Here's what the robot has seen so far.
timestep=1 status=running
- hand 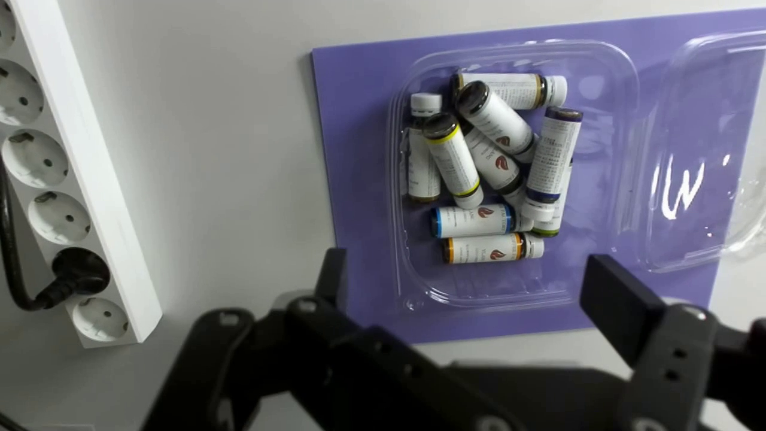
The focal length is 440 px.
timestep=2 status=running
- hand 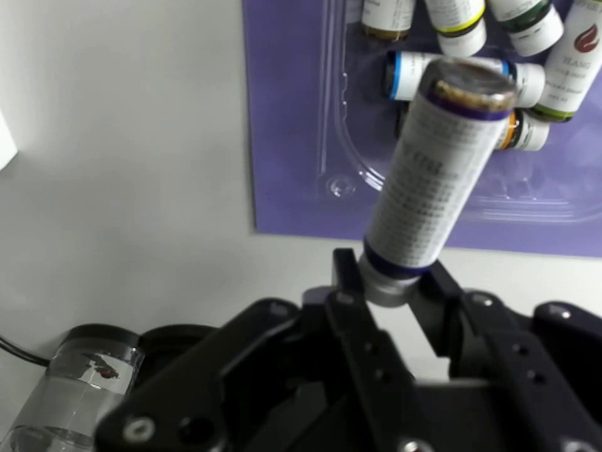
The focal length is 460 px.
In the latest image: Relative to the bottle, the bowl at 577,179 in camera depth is farther.
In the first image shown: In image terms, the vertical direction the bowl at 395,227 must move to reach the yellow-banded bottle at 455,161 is up.
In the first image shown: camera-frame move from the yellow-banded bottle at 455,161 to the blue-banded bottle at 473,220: 2 cm to the right, 4 cm down and 4 cm forward
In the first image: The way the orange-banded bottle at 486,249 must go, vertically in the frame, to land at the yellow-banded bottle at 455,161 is up.
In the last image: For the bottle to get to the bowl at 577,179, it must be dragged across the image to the right.
